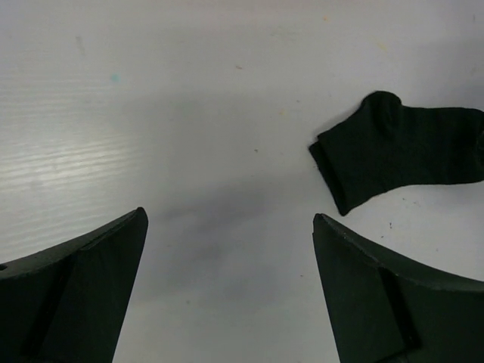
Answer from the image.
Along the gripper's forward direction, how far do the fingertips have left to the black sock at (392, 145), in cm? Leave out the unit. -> 15.0
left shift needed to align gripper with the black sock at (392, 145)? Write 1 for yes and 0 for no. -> 0
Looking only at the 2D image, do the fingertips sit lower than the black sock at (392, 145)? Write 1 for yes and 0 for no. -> 1
